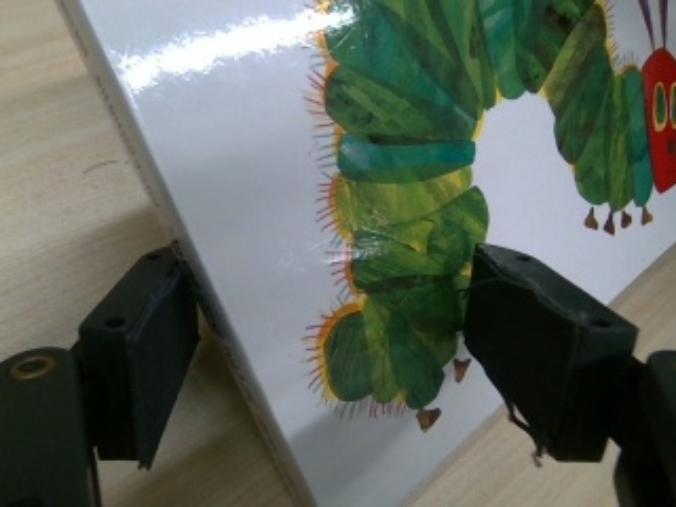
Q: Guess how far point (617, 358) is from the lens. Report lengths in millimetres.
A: About 69 millimetres
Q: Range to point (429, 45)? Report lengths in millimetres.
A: About 89 millimetres
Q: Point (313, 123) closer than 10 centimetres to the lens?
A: Yep
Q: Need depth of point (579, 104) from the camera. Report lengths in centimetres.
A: About 11.9 centimetres
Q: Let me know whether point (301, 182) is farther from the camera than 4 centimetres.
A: Yep
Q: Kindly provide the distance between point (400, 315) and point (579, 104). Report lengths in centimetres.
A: About 7.5 centimetres
